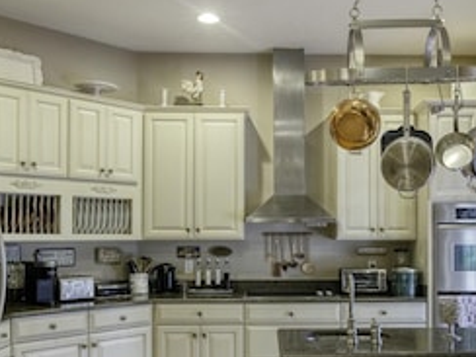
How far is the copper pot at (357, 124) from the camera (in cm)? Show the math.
Edge pixels: (354, 95), (354, 153)
Real span ≈ 24.9 cm
Apparent span = 153 − 95 = 58 px
Focal length ≈ 560 px
Distance = focal length × real span ÷ apparent span = 560 × 24.9 ÷ 58 = 240.4 cm
